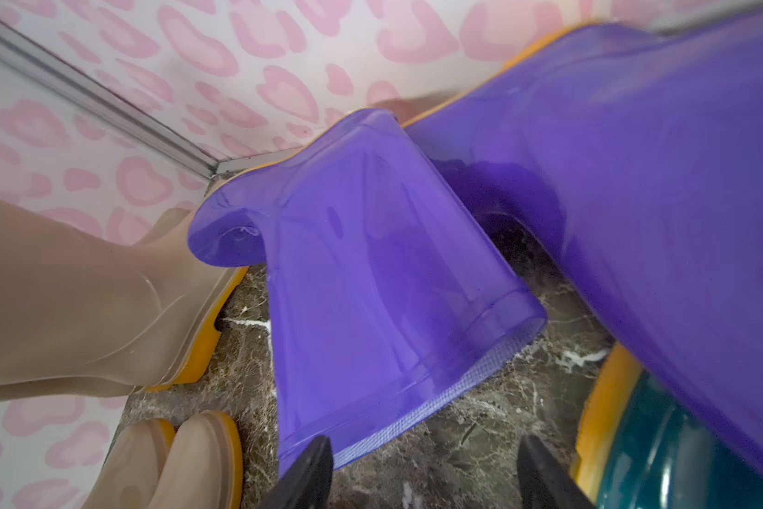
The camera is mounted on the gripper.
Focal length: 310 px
- what sideways move puts the gripper in line with the toppled purple rain boot seen at (389, 285), in mm? Count left as positive.
= +18
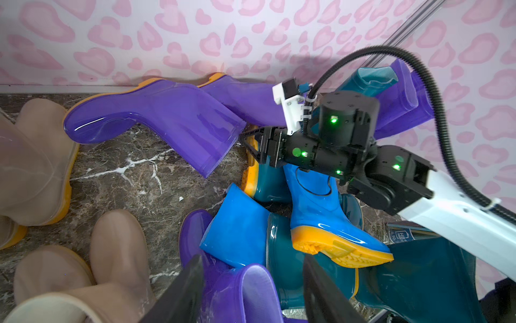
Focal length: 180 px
- what sideways move puts the gripper in line with the blue rain boot seen at (237, 232), in mm? Use signs: + is left.
= +30
